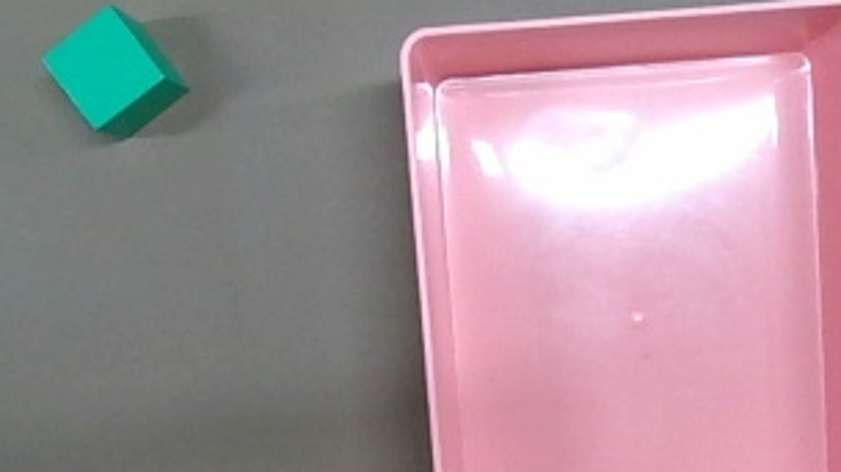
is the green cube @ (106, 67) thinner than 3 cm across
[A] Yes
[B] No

B

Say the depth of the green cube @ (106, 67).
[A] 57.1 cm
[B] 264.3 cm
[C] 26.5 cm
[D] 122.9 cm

A

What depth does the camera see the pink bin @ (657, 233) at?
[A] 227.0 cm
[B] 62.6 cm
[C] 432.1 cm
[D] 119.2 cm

B

